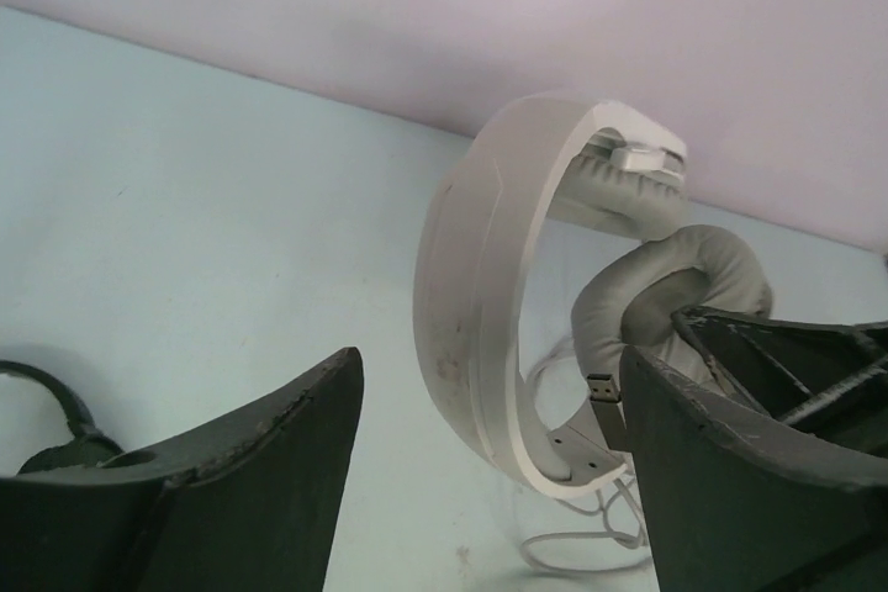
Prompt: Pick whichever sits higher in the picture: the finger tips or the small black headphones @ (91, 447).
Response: The finger tips.

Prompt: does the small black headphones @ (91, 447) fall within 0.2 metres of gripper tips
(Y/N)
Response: N.

